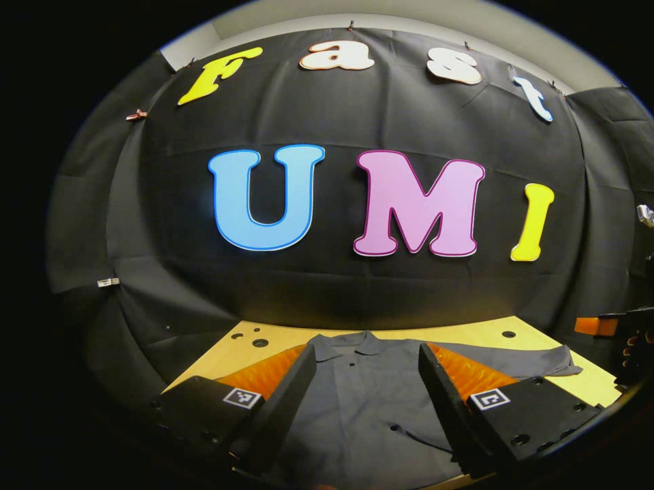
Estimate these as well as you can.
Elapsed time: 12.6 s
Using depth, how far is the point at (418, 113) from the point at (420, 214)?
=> 31.8 centimetres
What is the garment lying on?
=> A light wooden tabletop
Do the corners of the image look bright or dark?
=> Dark, almost black
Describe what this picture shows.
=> A two-fingered gripper with orange and black parts is held over a dark grey collared shirt on a wooden table, with colourful letters spelling "Fast UMI" on a black backdrop behind it.
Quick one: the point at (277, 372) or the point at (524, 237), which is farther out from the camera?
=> the point at (524, 237)
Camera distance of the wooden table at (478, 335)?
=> 51.3 centimetres
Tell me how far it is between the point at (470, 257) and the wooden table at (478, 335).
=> 30.1 centimetres
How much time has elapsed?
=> 12.6 seconds have elapsed.
